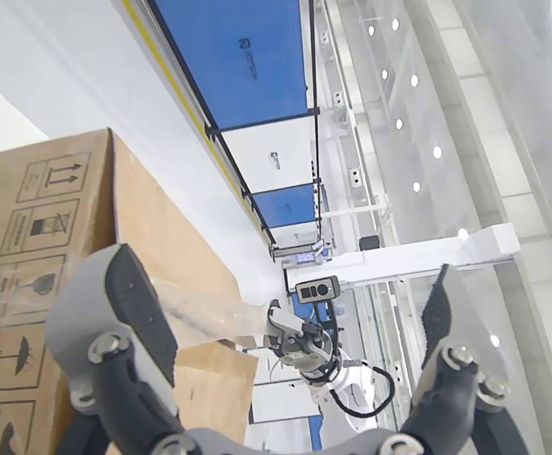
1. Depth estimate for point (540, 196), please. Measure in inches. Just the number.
156.0
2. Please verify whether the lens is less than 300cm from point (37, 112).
Yep.
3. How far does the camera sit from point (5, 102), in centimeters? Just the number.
32.4
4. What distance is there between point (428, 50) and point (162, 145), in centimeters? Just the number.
526.7
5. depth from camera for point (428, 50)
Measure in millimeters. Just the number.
5312
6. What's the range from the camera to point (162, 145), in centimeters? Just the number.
211.3
